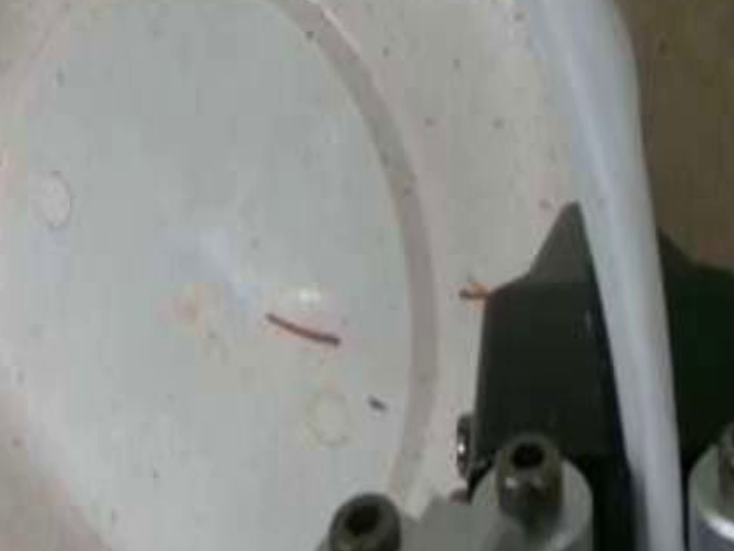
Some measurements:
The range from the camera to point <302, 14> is 184 mm.
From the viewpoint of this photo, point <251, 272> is 200 mm away.
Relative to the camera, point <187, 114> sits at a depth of 200 mm.
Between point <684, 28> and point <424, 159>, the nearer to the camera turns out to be point <424, 159>.
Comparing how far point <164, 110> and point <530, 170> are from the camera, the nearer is point <530, 170>.
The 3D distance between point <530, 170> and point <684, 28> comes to 626 mm.
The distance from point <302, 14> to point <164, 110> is 39 mm.
